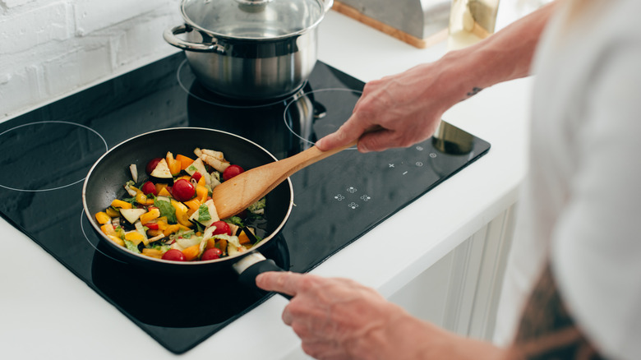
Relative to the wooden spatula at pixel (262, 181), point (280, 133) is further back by 0.19 metres.
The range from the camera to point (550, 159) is 0.81 metres.
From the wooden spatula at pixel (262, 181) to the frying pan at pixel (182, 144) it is 0.15 metres.
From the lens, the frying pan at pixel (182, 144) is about 1.28 metres away.
